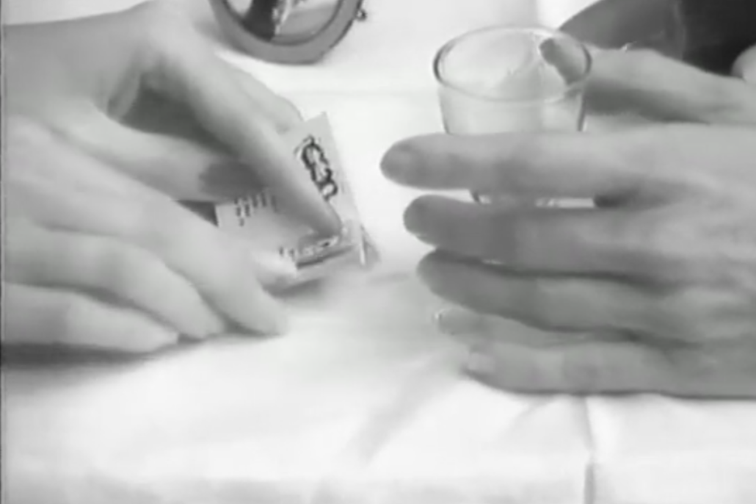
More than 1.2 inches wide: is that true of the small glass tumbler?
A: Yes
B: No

A

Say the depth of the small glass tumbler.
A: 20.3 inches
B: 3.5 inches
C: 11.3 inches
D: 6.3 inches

A

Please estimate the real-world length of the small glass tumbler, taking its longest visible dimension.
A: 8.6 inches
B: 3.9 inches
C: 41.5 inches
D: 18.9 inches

B

